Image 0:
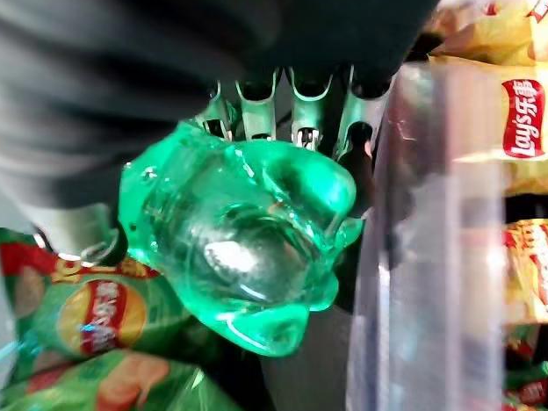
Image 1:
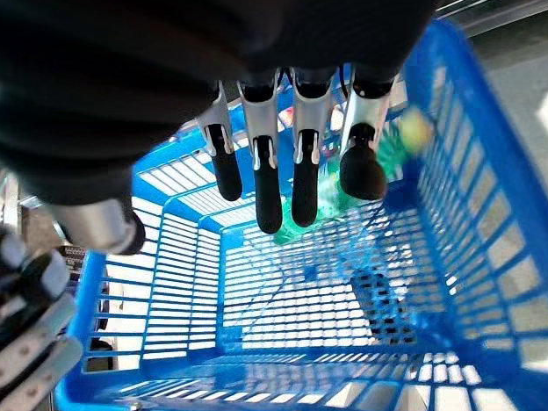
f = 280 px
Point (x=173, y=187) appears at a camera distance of 380 millimetres.
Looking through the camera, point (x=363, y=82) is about 108 millimetres away.
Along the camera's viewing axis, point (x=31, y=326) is 132 millimetres out.
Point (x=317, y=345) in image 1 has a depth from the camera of 370 millimetres.
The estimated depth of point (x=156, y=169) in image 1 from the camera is 335 millimetres.
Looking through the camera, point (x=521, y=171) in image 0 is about 320 millimetres away.
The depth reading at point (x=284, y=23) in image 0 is 63 millimetres.
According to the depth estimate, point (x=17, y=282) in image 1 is 131 millimetres from the camera.
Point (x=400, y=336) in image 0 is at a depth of 159 millimetres.
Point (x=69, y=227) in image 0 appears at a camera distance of 70 millimetres.
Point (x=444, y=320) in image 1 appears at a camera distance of 314 millimetres.
